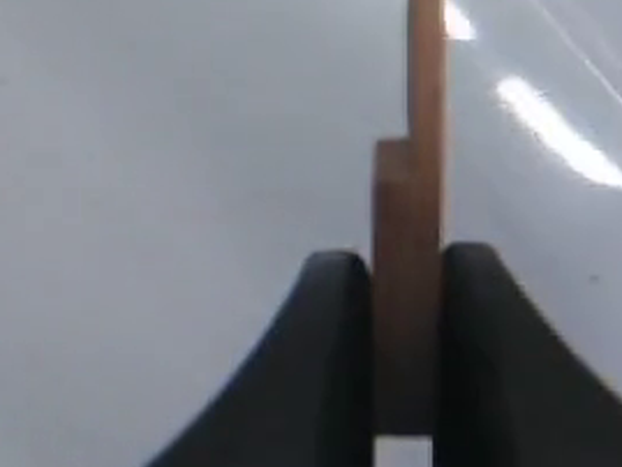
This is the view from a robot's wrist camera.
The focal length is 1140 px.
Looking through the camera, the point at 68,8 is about 0.224 metres away.
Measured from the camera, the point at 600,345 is 0.224 metres away.
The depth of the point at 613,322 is 0.223 metres.
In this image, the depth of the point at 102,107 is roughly 0.226 metres.
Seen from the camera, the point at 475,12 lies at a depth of 0.216 metres.
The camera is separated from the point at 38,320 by 0.235 metres.
